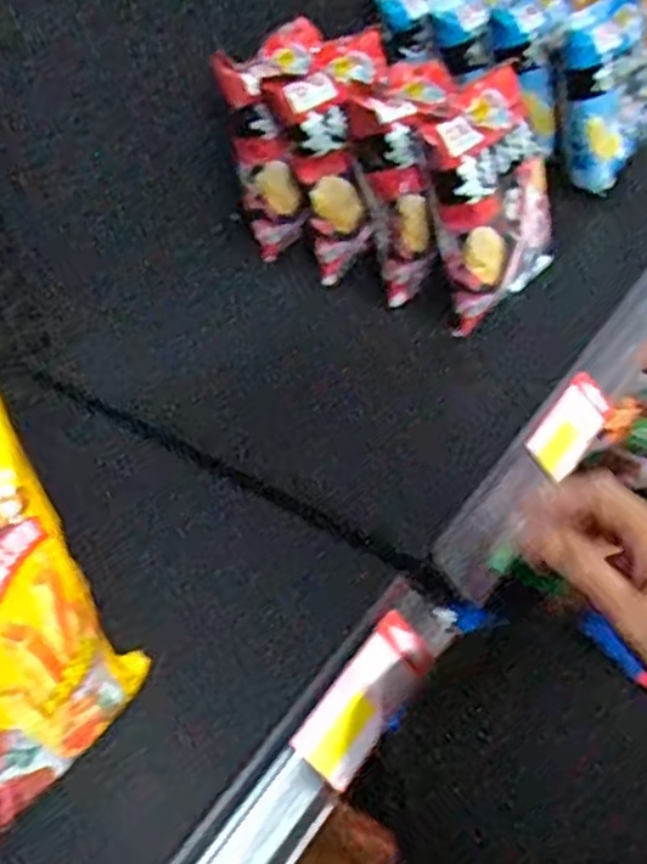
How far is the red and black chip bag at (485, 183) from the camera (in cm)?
64.9
